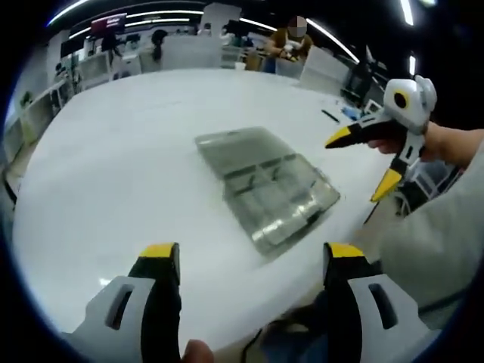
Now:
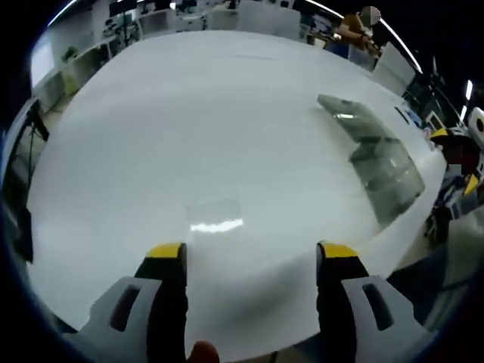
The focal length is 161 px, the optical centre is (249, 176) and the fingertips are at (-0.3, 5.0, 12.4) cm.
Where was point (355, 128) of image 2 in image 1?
[228, 163]
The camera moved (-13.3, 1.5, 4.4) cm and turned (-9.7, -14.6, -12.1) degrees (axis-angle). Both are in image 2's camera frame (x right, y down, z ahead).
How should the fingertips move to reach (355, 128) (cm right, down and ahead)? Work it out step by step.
In image 1: (228, 163)
Lens distortion: too large to triangulate
Estimated depth ~ 21.2 cm
Right of the camera ~ 17.2 cm
Down from the camera ~ -7.7 cm
Offset = (right, down, depth) - fingertips = (17.2, -7.7, 21.2) - (-0.3, 5.0, 12.4) = (17.5, -12.7, 8.8) cm
Is that point where the fingertips would close? no
